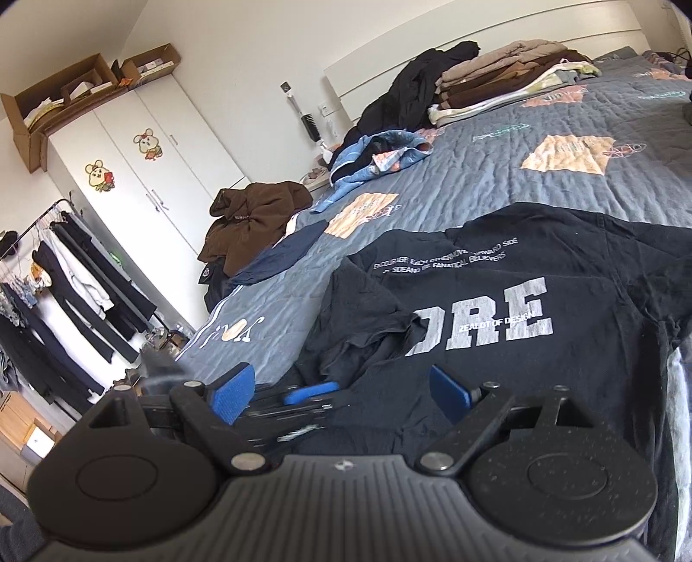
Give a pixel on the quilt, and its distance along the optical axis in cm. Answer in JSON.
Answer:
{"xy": [476, 173], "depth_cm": 61.4}

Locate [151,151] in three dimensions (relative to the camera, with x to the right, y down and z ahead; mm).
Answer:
(-1345, -988, 1836)

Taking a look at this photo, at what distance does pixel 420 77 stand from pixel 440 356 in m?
1.171

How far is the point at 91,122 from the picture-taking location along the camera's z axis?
1.462 metres

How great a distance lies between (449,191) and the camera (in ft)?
2.037

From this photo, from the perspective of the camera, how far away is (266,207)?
46.47 inches

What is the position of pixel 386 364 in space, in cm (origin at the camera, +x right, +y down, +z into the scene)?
(5.2, 8.3, 35.8)

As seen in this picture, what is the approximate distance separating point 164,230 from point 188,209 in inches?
9.89

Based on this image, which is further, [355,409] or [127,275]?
[127,275]

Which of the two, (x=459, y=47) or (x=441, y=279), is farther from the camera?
(x=459, y=47)

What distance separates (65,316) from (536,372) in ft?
8.228

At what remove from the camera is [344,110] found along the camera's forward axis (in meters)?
1.735

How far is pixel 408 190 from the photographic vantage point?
2.443ft

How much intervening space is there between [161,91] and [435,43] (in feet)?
6.649

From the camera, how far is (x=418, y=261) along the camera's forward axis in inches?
17.57

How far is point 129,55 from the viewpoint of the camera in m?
1.793

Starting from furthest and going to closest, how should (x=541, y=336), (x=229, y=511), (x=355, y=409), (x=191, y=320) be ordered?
(x=191, y=320) > (x=355, y=409) > (x=541, y=336) > (x=229, y=511)

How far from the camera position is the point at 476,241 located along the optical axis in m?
0.417
